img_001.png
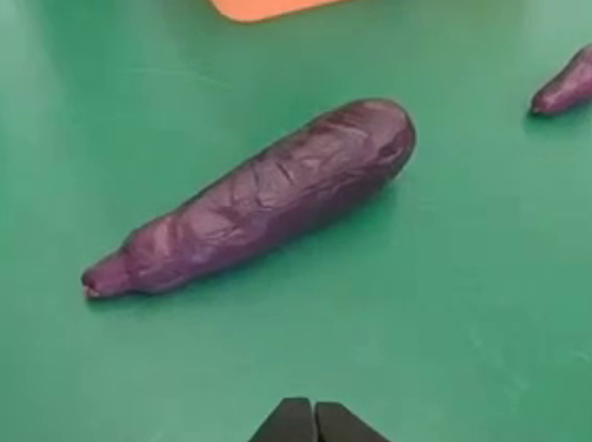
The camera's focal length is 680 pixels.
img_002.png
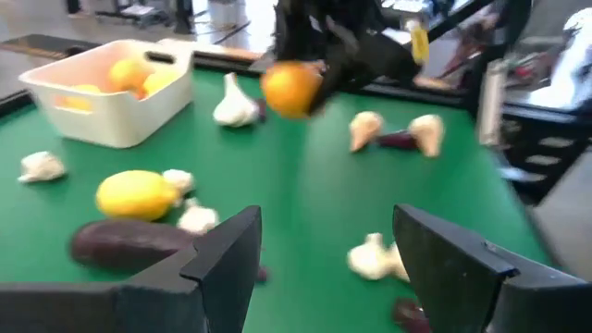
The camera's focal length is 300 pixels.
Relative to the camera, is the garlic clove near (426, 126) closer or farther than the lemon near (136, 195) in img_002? farther
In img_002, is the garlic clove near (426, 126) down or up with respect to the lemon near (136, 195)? up
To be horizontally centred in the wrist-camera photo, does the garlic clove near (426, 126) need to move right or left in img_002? left
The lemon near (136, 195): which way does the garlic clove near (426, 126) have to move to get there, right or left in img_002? left
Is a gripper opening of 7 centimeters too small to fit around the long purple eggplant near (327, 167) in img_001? no
